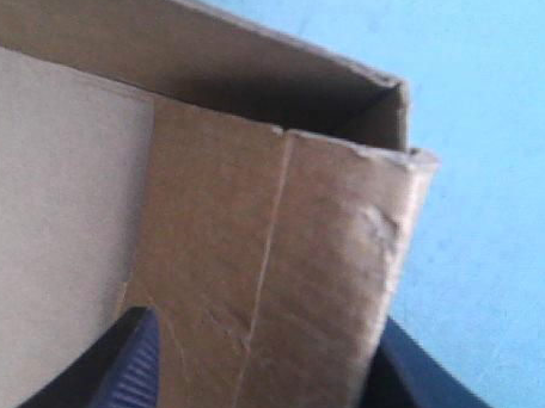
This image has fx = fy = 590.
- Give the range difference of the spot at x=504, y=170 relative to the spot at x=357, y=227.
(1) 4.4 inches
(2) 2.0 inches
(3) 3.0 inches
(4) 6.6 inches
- 1
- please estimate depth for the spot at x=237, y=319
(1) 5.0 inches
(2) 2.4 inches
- 1
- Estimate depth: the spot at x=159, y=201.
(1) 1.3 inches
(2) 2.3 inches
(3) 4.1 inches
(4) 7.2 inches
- 4
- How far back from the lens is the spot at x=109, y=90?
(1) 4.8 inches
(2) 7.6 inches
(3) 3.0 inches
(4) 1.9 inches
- 2
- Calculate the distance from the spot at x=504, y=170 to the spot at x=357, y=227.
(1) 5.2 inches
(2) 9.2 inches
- 1
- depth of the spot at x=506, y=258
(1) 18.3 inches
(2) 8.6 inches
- 2
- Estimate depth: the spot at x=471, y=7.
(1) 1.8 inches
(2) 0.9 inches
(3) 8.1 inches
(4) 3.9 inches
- 3
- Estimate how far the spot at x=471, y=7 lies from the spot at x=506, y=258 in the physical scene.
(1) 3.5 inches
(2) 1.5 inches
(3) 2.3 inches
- 1
